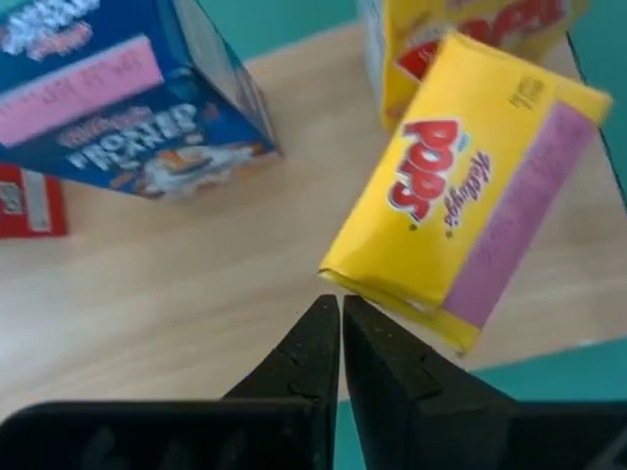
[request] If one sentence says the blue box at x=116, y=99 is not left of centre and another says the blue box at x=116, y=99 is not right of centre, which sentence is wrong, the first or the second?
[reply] the first
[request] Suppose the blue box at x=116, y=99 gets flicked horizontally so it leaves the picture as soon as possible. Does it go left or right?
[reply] left
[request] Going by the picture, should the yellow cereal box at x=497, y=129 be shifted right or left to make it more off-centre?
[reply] right
